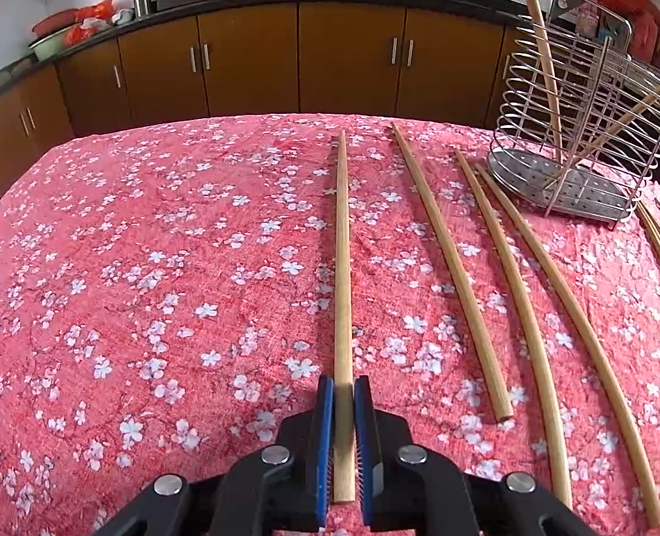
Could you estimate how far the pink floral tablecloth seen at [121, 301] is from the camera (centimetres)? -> 16.0
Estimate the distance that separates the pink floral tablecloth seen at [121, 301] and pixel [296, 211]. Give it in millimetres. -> 115
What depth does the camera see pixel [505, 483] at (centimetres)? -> 6.0
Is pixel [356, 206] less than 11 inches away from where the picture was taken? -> yep
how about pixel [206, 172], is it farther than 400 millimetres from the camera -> nope
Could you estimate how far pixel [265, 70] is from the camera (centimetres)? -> 118.1
